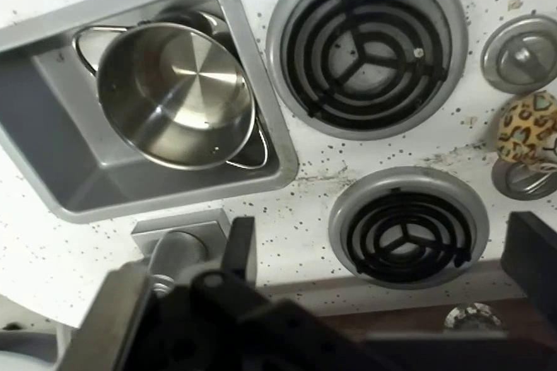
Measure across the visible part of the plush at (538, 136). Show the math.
True span ≈ 5.5 cm
Opposite edges: (527, 169), (553, 95)
Span in the image = √((553 − 527)² + (169 − 95)²) = 78 px
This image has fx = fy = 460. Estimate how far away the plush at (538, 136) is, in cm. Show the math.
Distance from the camera = focal length × true span / span in the image = 460 × 5.5 / 78 = 32.4 cm
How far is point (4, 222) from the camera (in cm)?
48.3
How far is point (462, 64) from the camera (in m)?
0.308
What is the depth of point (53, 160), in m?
0.446
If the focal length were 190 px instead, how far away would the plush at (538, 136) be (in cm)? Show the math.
Distance from the camera = focal length × true span / span in the image = 190 × 5.5 / 78 = 13.4 cm
